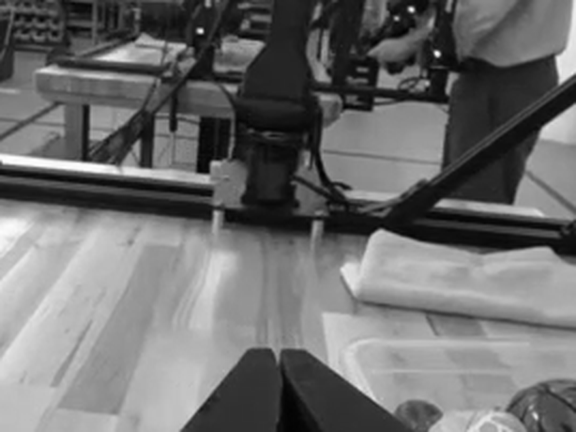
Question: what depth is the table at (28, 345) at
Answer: roughly 0.45 metres

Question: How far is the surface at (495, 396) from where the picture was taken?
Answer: roughly 0.48 metres

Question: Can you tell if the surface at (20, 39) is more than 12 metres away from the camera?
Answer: no

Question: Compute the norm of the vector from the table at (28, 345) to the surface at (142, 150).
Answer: roughly 1.59 metres

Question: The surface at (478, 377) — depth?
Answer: roughly 0.50 metres

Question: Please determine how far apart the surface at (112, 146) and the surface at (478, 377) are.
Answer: roughly 1.72 metres

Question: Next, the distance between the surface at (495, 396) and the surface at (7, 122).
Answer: roughly 4.04 metres

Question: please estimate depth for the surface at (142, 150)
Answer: roughly 1.99 metres

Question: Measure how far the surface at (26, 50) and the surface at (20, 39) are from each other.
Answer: roughly 0.08 metres

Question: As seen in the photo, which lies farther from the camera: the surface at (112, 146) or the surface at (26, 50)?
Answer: the surface at (26, 50)

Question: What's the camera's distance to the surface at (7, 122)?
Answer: roughly 4.03 metres

